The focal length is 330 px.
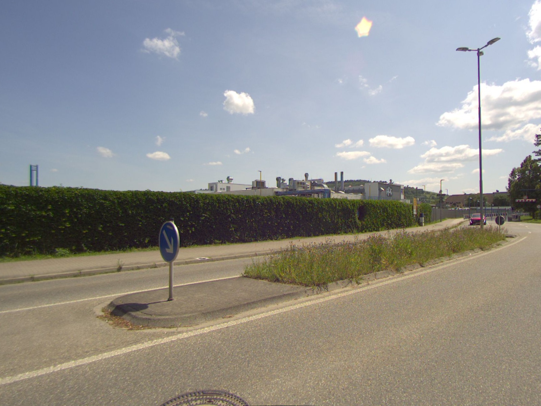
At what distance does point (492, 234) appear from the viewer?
46.7 ft

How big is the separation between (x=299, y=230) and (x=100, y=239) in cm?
1087

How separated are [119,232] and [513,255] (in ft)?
46.8

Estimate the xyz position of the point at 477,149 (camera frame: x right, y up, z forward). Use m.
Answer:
(11.43, 2.83, 17.95)

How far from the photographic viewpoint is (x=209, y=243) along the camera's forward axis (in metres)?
15.4

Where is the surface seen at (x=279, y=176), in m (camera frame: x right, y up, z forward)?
(2.20, 5.88, 77.54)

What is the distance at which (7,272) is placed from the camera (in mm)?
8730

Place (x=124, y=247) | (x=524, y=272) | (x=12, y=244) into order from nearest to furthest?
(x=524, y=272), (x=12, y=244), (x=124, y=247)

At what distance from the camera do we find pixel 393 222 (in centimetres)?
3017

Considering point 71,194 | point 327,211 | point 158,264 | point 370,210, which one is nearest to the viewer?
point 158,264

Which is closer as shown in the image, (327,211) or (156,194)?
(156,194)

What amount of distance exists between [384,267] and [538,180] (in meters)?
74.2

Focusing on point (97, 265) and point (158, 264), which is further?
point (158, 264)

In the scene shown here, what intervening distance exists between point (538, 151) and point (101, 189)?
82.4 metres

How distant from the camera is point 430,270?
792cm

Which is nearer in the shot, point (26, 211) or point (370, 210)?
point (26, 211)

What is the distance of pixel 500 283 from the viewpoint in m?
6.61

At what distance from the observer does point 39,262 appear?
10166 millimetres

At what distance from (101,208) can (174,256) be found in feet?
30.5

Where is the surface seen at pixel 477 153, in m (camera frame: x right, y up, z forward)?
(11.43, 2.63, 17.89)

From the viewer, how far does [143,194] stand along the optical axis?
13903 mm

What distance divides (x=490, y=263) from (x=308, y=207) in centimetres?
1206

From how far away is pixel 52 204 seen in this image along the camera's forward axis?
1204 cm
